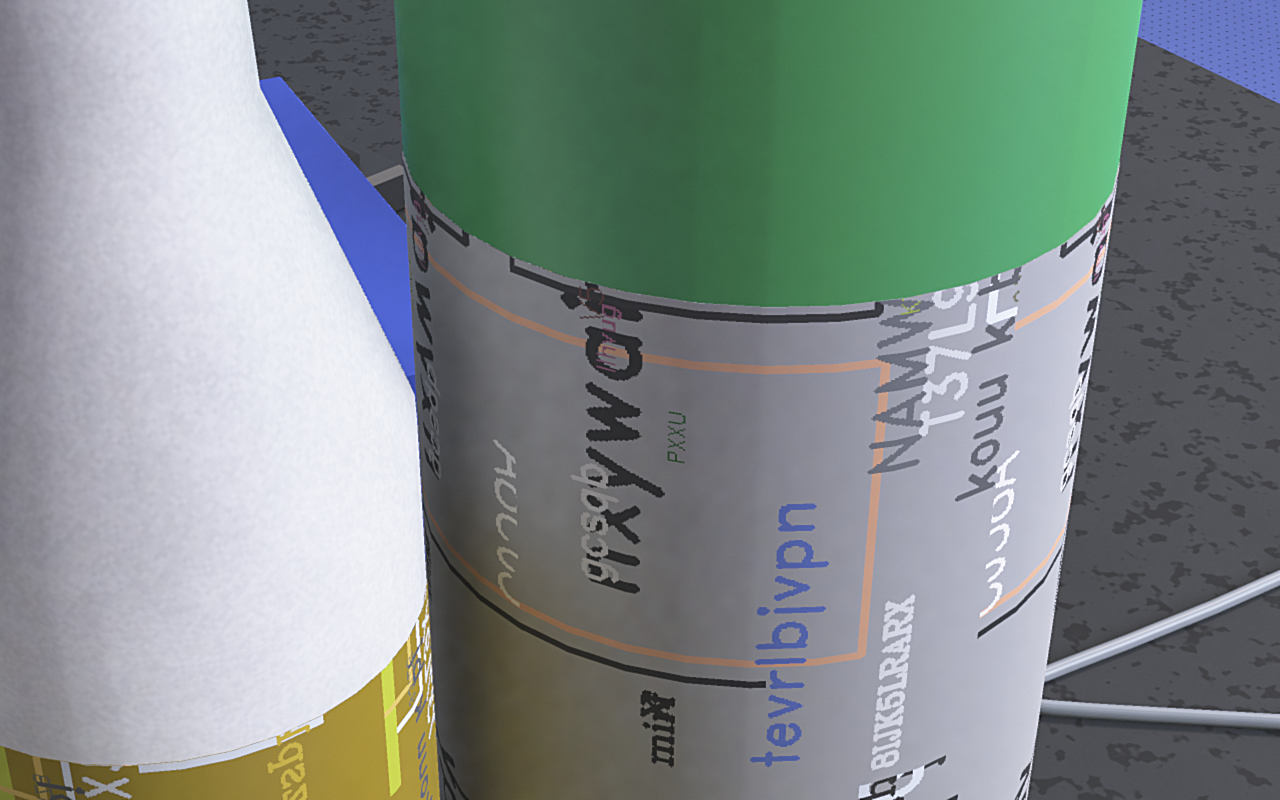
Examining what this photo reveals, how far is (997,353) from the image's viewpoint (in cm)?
23.5

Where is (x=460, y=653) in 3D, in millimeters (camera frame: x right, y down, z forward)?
(-24, 33, 276)

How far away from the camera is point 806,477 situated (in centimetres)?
23.5

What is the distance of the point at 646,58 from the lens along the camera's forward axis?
0.689 feet

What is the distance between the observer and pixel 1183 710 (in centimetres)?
39.8

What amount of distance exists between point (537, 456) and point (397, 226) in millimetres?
168

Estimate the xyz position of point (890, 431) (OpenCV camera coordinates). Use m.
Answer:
(0.028, 0.004, 0.234)

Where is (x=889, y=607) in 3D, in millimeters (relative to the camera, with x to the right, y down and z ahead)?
(30, 25, 248)

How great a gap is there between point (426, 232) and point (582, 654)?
55mm

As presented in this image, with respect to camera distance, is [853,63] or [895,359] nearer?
[853,63]

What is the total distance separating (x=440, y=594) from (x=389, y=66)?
0.406 metres

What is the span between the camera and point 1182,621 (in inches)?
16.62

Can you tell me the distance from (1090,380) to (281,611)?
32.3 cm

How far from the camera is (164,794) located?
0.223 meters

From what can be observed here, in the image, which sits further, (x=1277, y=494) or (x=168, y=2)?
(x=1277, y=494)

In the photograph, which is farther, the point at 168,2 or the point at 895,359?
the point at 895,359

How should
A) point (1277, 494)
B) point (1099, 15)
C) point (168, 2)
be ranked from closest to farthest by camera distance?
1. point (168, 2)
2. point (1099, 15)
3. point (1277, 494)

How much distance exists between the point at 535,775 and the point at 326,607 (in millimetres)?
60

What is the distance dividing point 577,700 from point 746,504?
4.0 centimetres

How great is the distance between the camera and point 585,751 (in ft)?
0.865

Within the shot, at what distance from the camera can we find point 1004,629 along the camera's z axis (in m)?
0.263

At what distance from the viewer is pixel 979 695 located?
10.47 inches

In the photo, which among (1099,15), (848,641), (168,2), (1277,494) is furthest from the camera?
(1277,494)
